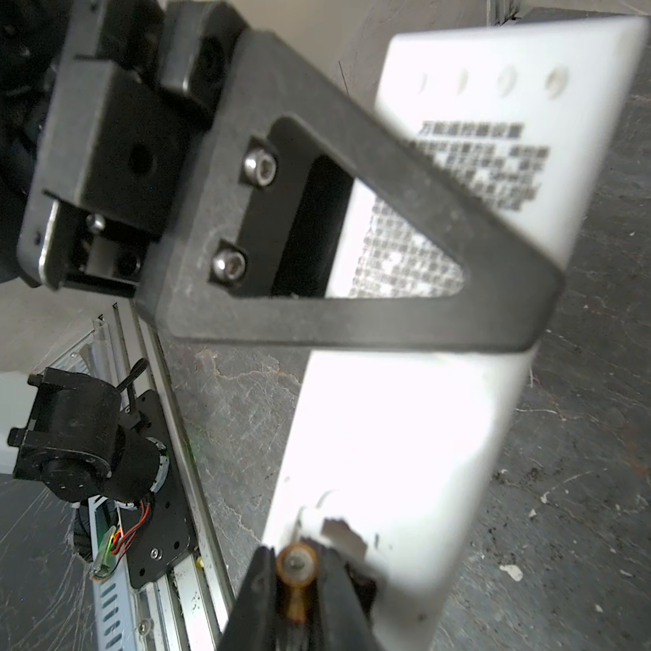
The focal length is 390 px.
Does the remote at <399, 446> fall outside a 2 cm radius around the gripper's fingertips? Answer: yep
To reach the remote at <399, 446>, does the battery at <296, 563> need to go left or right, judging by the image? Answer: right
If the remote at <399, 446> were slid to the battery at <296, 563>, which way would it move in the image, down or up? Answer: down
